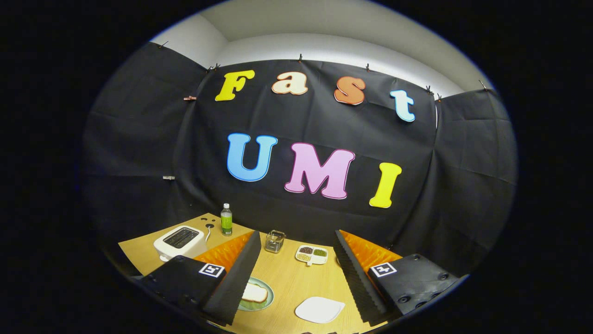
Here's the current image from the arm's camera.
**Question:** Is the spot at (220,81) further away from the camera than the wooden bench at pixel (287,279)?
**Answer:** Yes

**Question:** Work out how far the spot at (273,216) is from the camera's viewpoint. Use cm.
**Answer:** 86.0cm

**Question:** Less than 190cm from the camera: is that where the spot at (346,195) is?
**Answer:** Yes

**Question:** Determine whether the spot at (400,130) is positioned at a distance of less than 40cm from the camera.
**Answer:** No

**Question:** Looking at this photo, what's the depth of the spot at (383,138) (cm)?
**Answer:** 76.8cm

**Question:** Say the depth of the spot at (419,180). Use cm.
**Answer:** 75.6cm

